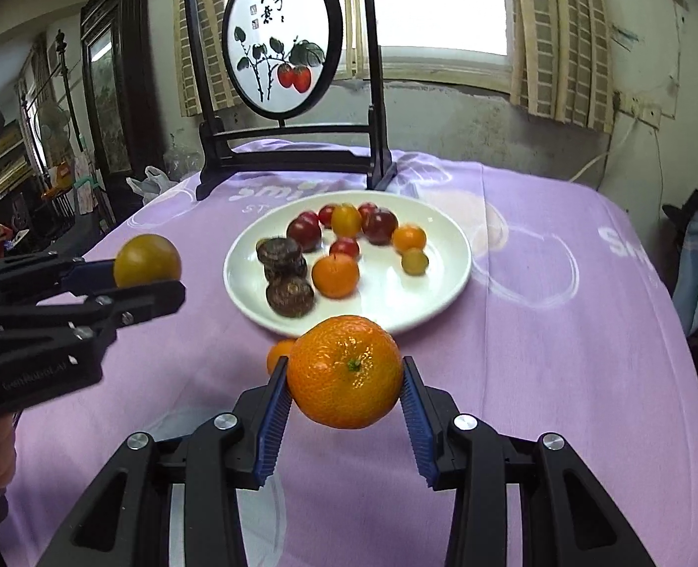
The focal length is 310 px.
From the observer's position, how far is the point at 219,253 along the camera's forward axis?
374 mm

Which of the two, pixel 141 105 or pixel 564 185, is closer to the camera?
pixel 564 185

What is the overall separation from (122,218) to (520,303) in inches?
83.35

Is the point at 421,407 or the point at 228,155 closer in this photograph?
the point at 421,407

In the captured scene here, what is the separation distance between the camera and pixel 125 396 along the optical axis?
0.716ft

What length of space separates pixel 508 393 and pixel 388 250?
0.666 ft

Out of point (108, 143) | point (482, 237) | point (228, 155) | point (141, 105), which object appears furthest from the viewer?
point (108, 143)

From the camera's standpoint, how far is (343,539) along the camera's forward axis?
139mm

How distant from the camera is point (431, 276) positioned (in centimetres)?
30.0

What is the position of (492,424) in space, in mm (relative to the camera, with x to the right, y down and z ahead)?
(104, 101, 187)

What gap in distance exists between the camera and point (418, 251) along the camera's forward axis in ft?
0.979

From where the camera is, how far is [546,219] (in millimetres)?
359

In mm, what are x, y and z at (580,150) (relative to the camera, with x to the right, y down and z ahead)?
(784, -454, 740)

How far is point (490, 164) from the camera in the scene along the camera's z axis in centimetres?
94.1

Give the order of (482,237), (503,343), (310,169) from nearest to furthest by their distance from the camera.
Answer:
(503,343)
(482,237)
(310,169)

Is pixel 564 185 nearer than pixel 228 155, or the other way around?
pixel 564 185

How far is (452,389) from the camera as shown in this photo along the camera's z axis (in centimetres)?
21.4

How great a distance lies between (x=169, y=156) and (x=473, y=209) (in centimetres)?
156.2

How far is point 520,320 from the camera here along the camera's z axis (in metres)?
0.247

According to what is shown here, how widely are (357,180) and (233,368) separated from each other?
37.3cm

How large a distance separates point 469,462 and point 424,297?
225mm

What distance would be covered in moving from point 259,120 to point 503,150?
98.0 cm

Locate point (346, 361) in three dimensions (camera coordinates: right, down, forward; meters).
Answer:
(-0.001, 0.025, 0.097)
